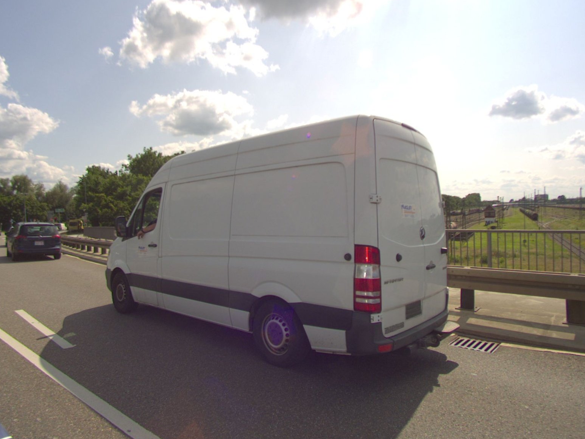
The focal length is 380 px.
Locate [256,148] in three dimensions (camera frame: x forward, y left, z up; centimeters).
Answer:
(432, 41, 79)

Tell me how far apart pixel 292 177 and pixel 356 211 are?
836 mm

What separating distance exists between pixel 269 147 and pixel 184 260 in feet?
6.33

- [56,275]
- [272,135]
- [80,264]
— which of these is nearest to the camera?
[272,135]

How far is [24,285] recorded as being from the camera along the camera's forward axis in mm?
9580

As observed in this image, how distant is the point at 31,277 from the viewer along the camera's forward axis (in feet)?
36.1

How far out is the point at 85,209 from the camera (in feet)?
189

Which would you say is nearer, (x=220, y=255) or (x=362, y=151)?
(x=362, y=151)

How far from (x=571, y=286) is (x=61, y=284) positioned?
10776mm

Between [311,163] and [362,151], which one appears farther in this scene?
[311,163]

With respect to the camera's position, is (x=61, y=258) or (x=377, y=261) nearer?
(x=377, y=261)

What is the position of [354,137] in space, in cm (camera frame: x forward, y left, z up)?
(350, -57, 73)

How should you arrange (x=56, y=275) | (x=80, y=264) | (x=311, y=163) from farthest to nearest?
(x=80, y=264) > (x=56, y=275) > (x=311, y=163)

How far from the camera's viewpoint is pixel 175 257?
511 centimetres

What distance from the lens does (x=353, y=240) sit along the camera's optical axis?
3.37 meters

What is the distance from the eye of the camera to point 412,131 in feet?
10.8

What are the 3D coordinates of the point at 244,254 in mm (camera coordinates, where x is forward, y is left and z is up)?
(4244, 547, -385)

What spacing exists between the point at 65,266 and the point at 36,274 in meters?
2.36

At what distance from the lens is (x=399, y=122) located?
328 centimetres

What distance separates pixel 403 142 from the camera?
324 centimetres

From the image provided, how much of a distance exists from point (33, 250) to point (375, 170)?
16.4 metres

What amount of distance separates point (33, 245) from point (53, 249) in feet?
2.94

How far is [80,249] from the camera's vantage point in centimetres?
2105
